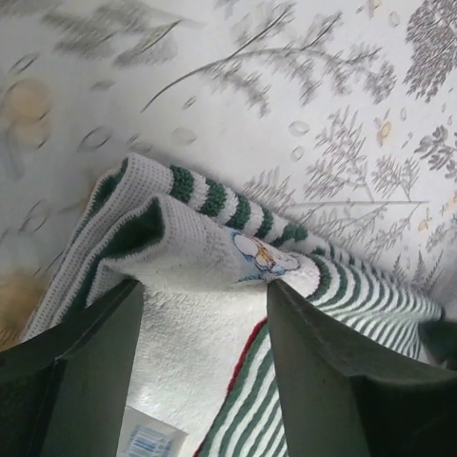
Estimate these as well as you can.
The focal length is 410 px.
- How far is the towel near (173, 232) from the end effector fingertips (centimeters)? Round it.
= 3
